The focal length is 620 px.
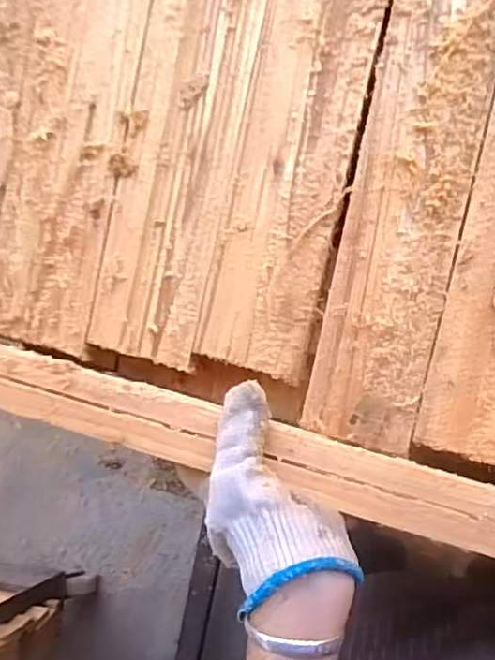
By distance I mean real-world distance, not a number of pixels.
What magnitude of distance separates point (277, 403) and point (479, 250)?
0.170m

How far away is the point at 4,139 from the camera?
0.470 meters

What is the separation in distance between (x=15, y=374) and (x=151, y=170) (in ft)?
0.522

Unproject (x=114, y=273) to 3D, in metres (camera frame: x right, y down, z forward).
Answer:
(-0.081, -0.030, 0.445)

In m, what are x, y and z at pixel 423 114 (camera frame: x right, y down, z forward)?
(0.111, -0.128, 0.401)

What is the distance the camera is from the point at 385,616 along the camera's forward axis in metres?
0.554

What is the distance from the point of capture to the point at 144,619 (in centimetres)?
176.0

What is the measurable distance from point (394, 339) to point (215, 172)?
0.156 meters

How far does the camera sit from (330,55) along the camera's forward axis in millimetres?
422

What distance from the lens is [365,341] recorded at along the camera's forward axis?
397 millimetres

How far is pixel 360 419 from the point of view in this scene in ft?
1.275

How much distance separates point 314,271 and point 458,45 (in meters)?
0.159

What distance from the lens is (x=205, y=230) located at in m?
0.432

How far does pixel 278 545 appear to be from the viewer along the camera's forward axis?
33.0 cm

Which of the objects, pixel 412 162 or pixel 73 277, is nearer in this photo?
pixel 412 162

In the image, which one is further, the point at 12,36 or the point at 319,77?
the point at 12,36

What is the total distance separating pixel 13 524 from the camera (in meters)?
1.744

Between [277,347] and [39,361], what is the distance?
15.6cm

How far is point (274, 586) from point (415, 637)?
26.7 centimetres

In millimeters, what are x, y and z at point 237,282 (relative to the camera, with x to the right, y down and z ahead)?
(-3, -26, 422)
